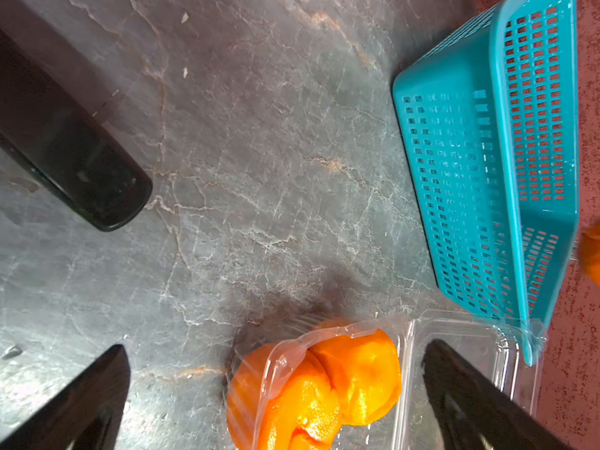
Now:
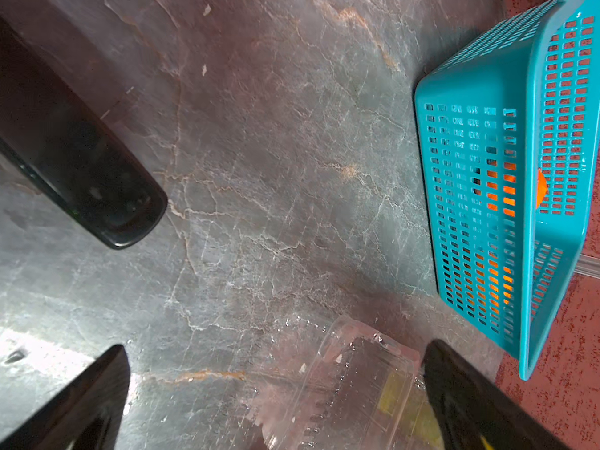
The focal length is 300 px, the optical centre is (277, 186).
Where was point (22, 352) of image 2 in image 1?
[20, 347]
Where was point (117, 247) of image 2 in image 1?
[106, 230]
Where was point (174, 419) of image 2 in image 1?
[175, 417]
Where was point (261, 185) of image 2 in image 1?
[247, 180]
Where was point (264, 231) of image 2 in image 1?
[254, 225]
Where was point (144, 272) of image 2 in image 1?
[137, 267]
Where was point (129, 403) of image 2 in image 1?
[128, 400]
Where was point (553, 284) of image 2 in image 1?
[551, 269]
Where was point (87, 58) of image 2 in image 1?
[74, 64]
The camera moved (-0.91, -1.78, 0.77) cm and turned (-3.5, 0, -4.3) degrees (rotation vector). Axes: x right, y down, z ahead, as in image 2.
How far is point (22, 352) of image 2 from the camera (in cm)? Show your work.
In image 1: (20, 347)
Lens distortion: small, but non-square pixels can throw off triangulation
Depth ≈ 13.5 cm
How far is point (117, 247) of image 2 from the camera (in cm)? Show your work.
In image 1: (106, 230)
Lens distortion: small
With the camera's turn undone = (106, 230) rotated by (3.5, 0, 4.3) degrees = (105, 199)
Shift in y = 199 − 247 = -48 px
Pixels from centre = 199 − 186 = 13 px
Depth = (focal length × move down − pixels from centre × move ahead) ÷ shift = (300 × (-1.78) − 13 × 0.77) ÷ (-48) = (-534 − 10.01) ÷ (-48) = -544.01 ÷ (-48) = 11.3 cm
